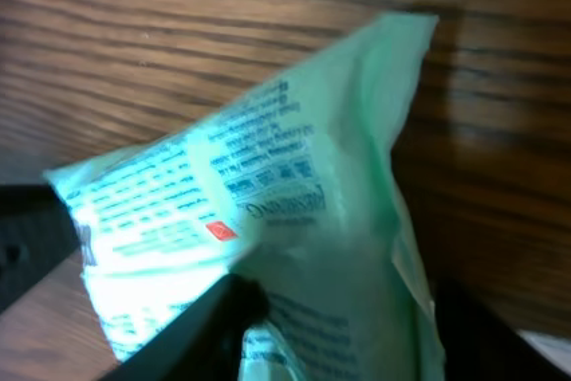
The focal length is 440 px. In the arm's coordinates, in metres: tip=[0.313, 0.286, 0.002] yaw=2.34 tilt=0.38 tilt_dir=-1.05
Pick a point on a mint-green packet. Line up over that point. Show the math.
Mint-green packet: pixel (258, 197)
Spot straight below the gripper: (343, 297)
Error right in the image ≈ -0.017 m
Error up in the image ≈ 0.022 m
Image right, in the arm's axes = (cos(yaw), sin(yaw)) = (cos(2.34), sin(2.34)) = (-0.696, 0.718)
Image up, in the arm's axes = (-sin(yaw), cos(yaw)) = (-0.718, -0.696)
Move = error right * image right + error up * image up = -0.017 * (-0.696, 0.718) + 0.022 * (-0.718, -0.696) = (-0.004, -0.028) m
New position = tip + move = (0.313, 0.286) + (-0.004, -0.028) = (0.309, 0.258) m
Distance to move = sqrt((-0.004)^2 + (-0.028)^2) = 0.028 m
Lined up before moving (within 0.02 m)? 0.028 >= 0.02, so no
